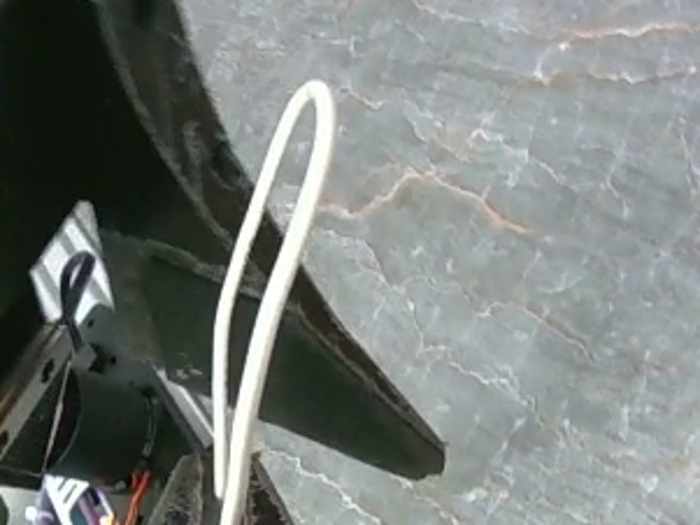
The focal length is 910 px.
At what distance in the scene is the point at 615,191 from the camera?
1.313 feet

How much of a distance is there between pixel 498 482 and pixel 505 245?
0.11 meters

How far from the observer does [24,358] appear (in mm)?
189

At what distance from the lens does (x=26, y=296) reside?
0.19 m

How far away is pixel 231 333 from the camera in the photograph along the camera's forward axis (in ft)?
0.59

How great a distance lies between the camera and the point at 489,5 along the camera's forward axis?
47.6cm

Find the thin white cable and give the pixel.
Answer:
(275, 252)

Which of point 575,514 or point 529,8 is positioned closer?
point 575,514

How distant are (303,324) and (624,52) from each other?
29.6 cm

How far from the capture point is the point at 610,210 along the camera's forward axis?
399mm

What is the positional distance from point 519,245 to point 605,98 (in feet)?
0.24

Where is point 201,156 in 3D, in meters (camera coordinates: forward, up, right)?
(0.162, 0.018, -0.027)

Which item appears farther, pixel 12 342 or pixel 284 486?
pixel 284 486

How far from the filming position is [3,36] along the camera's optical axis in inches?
5.26

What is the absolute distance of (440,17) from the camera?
1.618 ft

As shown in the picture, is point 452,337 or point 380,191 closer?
point 452,337

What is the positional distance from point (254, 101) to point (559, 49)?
0.639 feet

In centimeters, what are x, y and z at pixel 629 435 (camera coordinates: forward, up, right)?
(36.0, -6.8, 10.7)
